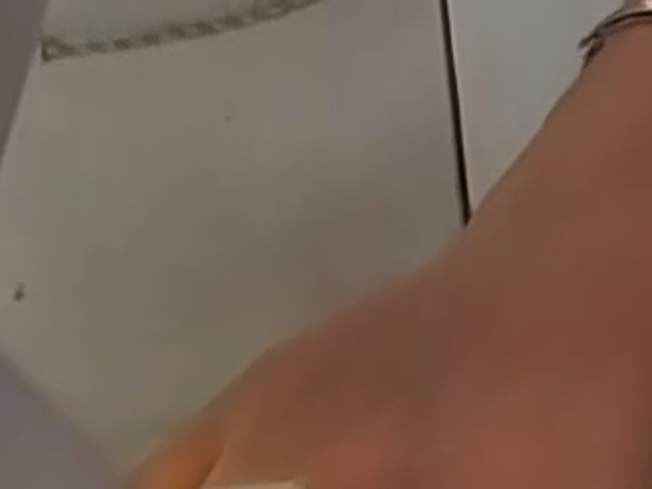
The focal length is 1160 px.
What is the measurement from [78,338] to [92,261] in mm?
24

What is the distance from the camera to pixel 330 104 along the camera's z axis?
326 millimetres

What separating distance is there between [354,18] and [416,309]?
147 mm

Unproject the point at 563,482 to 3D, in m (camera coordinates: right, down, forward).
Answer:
(0.042, 0.043, 0.206)

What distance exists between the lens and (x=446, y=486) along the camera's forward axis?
7.83 inches

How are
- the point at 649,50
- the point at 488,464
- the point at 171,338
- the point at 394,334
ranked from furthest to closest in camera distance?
the point at 171,338 → the point at 649,50 → the point at 394,334 → the point at 488,464

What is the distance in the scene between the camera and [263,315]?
1.043ft

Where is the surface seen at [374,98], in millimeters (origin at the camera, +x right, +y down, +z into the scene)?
(14, -40, 325)

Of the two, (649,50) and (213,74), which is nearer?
(649,50)

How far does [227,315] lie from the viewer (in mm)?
320

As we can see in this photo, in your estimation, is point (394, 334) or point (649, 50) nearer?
point (394, 334)

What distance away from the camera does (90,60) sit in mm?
371

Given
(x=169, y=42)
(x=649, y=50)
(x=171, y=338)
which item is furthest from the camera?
(x=169, y=42)

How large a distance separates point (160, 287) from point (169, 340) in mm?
17

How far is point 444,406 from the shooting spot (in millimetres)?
209

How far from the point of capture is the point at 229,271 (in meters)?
0.326

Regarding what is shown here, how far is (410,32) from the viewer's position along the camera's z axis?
34.5 cm

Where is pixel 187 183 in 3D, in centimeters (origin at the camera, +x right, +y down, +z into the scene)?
(-3.7, -1.7, 33.7)

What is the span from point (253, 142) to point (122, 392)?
0.077 metres

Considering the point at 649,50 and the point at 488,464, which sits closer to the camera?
the point at 488,464

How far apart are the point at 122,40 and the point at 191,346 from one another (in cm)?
11.1

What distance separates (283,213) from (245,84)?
4.0 centimetres

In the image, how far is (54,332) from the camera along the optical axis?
32.2 cm
